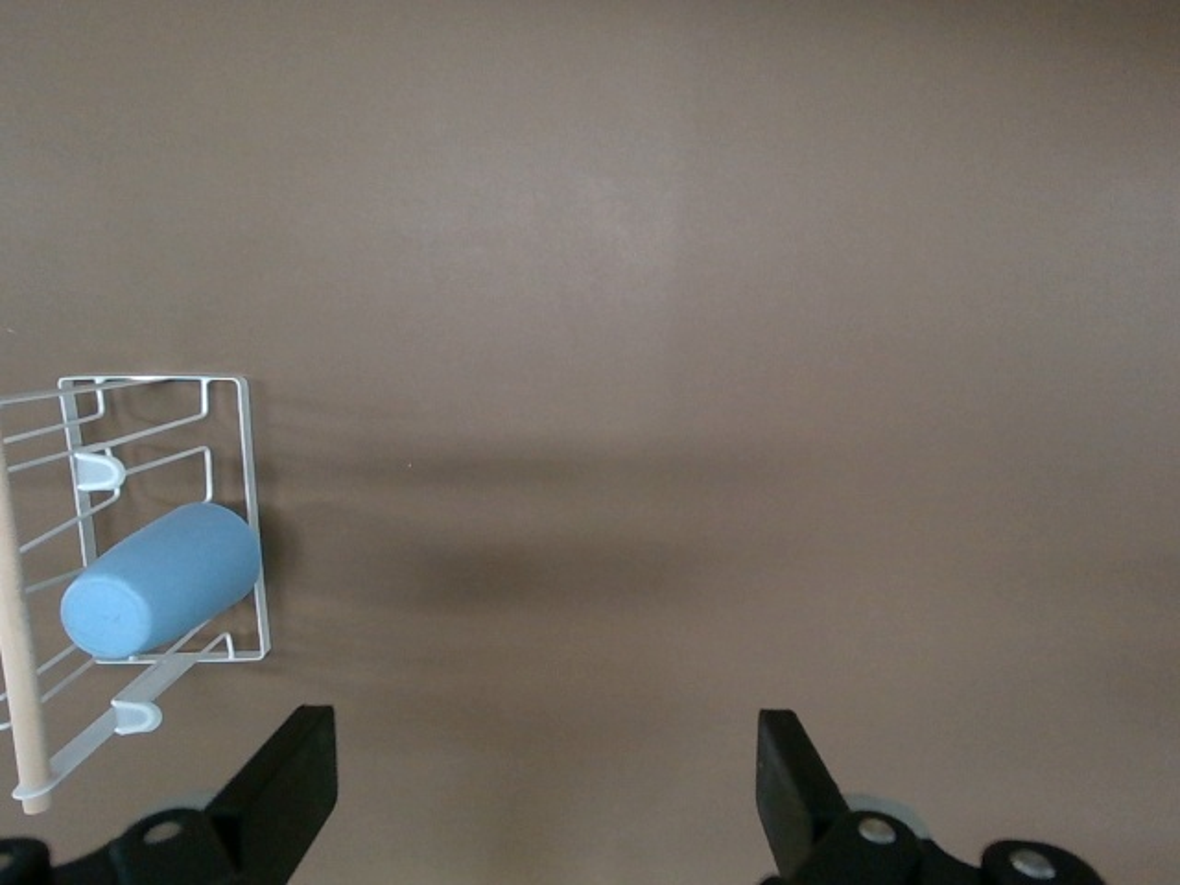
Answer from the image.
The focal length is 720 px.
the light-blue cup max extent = 126 mm
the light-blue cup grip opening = 70 mm
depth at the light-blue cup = 449 mm
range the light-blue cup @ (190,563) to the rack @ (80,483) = 82 mm
